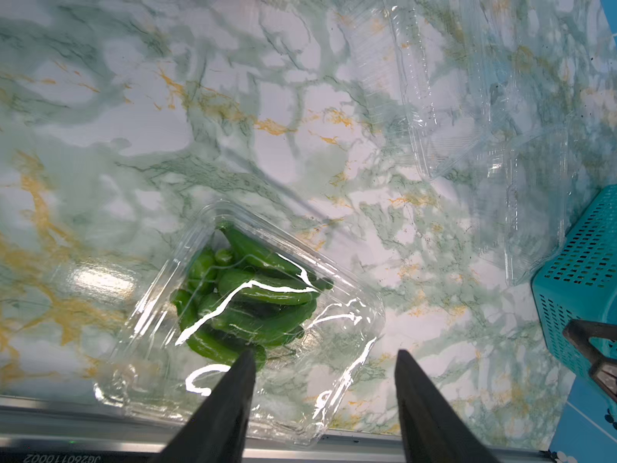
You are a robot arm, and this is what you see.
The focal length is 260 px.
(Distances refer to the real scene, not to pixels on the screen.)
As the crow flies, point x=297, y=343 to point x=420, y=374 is 8.5 inches.
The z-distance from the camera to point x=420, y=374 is 3.2 inches.
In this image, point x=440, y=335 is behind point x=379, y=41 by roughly 4.6 inches.
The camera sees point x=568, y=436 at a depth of 23.2 inches.
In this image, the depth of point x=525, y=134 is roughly 14.2 inches.
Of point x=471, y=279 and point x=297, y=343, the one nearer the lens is point x=297, y=343.
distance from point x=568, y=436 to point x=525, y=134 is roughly 26.6 inches
